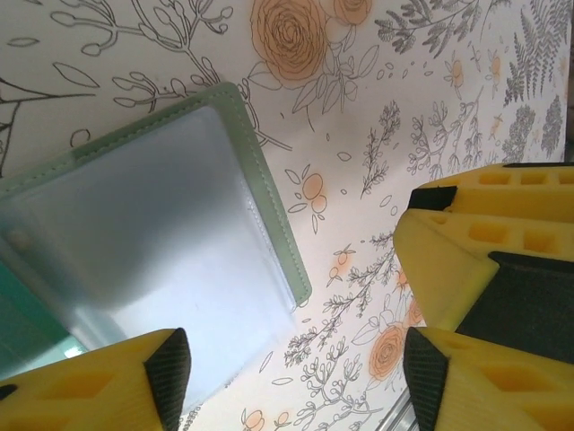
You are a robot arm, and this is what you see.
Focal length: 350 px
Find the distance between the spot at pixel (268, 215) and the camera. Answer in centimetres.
Somewhere near 15.0 centimetres.
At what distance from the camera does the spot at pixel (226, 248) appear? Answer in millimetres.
Estimated at 139 millimetres.
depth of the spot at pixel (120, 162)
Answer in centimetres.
Roughly 10.9 centimetres.
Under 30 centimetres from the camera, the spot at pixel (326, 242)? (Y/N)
Y
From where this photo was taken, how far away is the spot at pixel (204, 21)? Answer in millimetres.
117 millimetres or so.
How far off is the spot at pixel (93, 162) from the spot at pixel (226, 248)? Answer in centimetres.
The distance is about 5.7 centimetres.
